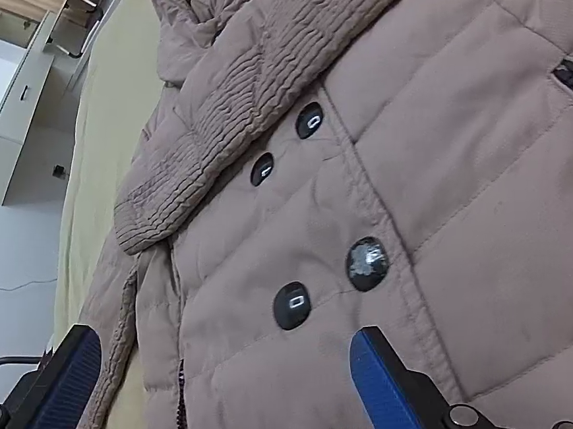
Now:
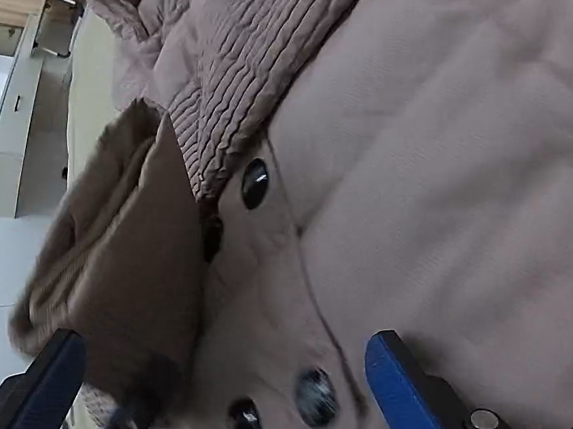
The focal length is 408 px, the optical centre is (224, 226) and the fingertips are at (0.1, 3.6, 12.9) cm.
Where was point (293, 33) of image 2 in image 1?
[358, 7]
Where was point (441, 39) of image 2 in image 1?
[465, 13]
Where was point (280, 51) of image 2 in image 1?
[346, 19]
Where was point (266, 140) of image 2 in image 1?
[322, 87]
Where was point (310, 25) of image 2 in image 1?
[371, 3]
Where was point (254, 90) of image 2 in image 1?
[320, 45]
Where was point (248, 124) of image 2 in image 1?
[310, 71]
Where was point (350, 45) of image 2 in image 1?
[398, 19]
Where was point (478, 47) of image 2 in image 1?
[488, 17]
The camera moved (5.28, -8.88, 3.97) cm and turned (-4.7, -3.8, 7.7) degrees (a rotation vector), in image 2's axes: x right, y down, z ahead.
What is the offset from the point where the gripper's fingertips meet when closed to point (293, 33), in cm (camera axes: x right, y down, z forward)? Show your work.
In image 1: (358, 7)
Lens distortion: too large to triangulate
Estimated depth ≈ 19.9 cm
Right of the camera ≈ 3.7 cm
Down from the camera ≈ -10.3 cm
From the fingertips = (right, down, depth) - fingertips = (3.7, -10.3, 19.9) - (0.1, 3.6, 12.9) = (3.6, -13.9, 7.0) cm
Between the fingers? no
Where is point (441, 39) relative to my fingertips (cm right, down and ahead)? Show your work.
In image 1: (465, 13)
Lens distortion: too large to triangulate
Estimated depth ≈ 12.5 cm
Right of the camera ≈ 8.1 cm
Down from the camera ≈ -7.0 cm
From the fingertips = (right, down, depth) - fingertips = (8.1, -7.0, 12.5) - (0.1, 3.6, 12.9) = (8.0, -10.6, -0.4) cm
Between the fingers? no
